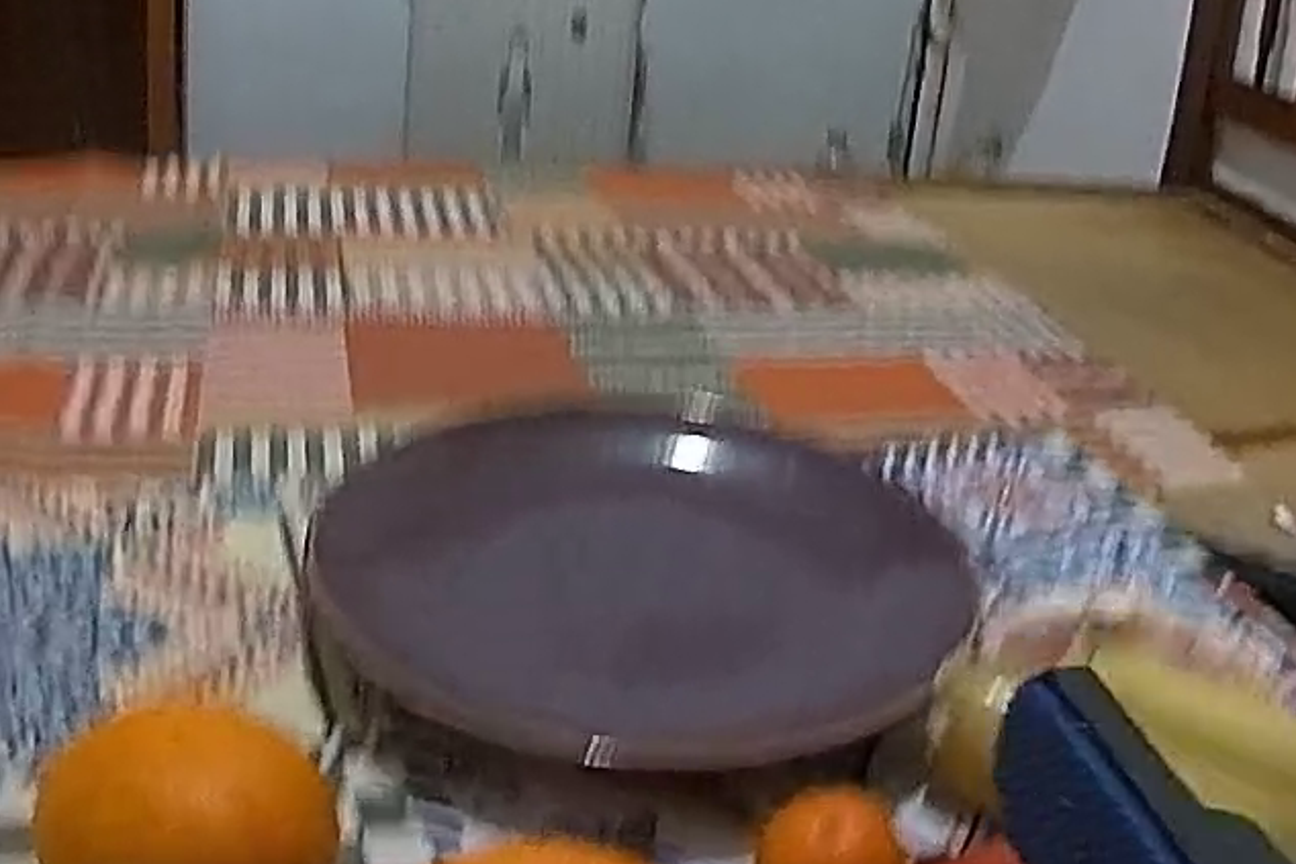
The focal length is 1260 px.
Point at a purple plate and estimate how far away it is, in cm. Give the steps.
Location: (655, 593)
Opposite edges: (308, 560), (971, 623)
Size in the image = √((971 − 308)² + (623 − 560)²) = 666 px
True size ≈ 18.9 cm
Distance = focal length × true size ÷ size in the image = 1260 × 18.9 ÷ 666 = 35.8 cm
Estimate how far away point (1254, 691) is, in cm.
30.2
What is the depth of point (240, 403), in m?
0.90
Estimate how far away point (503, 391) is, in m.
0.94
